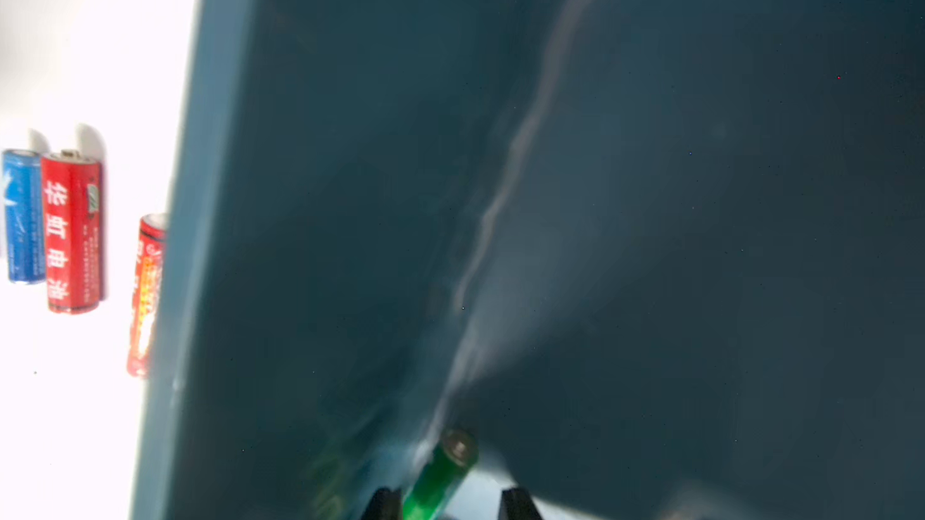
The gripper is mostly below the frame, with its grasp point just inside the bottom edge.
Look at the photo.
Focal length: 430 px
Which way in the onboard image, up or down, gets the tool pointing at the blue battery at pixel (22, 162)? Use a full sentence.
In the wrist camera image, pointing straight at the blue battery at pixel (22, 162) requires the gripper to move up.
How far sideways must you move the gripper to be aligned with the blue battery at pixel (22, 162)? Report lengths in metres. Use a full sentence.
With respect to the gripper tips, the lateral displacement of the blue battery at pixel (22, 162) is 0.133 m to the left.
If I want the fingers aimed exactly at the green battery at pixel (453, 460), how do I shift them without going forward? Report lengths in metres. Use a full sentence.
To center the green battery at pixel (453, 460) on the tool axis, the gripper moves 0.003 m to the right and 0.006 m up.
What distance along the pointing axis separates the jaws from the green battery at pixel (453, 460)? Report lengths in metres. Use a full sentence.
Looking down the gripper's axis, the fingertips are behind the green battery at pixel (453, 460) by 0.009 m.
How far forward must the end effector still travel before its fingertips come level with the blue battery at pixel (22, 162)? Report lengths in metres. Use a full sentence.
Along the gripper's pointing direction, the blue battery at pixel (22, 162) lies ahead of the fingertips by 0.072 m.
